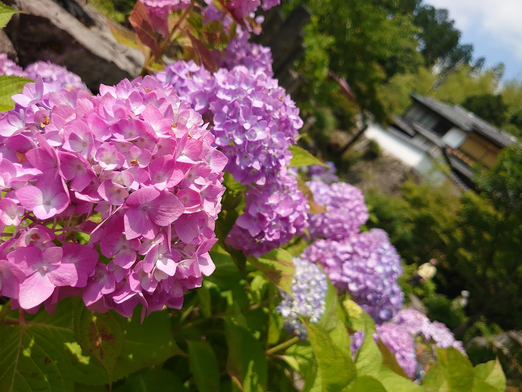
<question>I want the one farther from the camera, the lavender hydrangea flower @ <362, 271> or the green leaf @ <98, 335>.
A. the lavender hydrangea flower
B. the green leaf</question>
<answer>A</answer>
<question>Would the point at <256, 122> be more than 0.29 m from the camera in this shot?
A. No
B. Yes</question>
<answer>B</answer>
